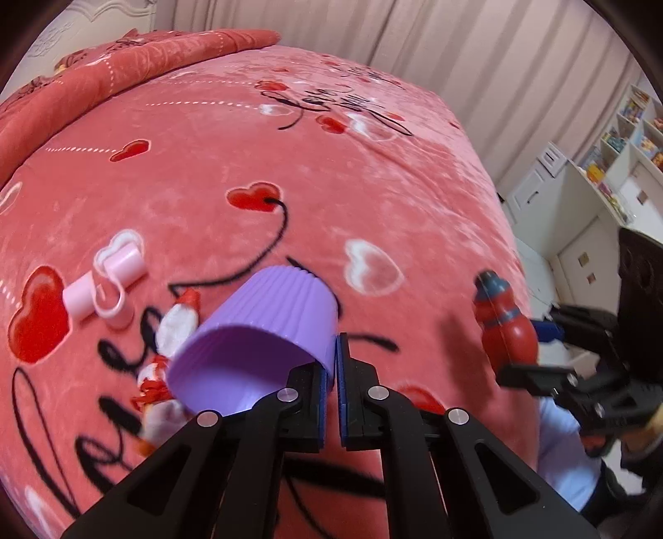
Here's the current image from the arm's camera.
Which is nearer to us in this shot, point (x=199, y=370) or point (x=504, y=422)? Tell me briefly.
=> The nearer to the camera, of point (x=199, y=370) and point (x=504, y=422), is point (x=199, y=370).
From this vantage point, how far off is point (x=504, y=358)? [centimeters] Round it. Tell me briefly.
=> Point (x=504, y=358) is at a depth of 12 centimetres.
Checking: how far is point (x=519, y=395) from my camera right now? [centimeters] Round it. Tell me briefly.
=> Point (x=519, y=395) is at a depth of 17 centimetres.
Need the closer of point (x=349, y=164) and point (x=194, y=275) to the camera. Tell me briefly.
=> For point (x=349, y=164) versus point (x=194, y=275), closer to the camera is point (x=194, y=275).
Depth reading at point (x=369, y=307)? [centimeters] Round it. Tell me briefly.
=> Seen from the camera, point (x=369, y=307) lies at a depth of 18 centimetres.
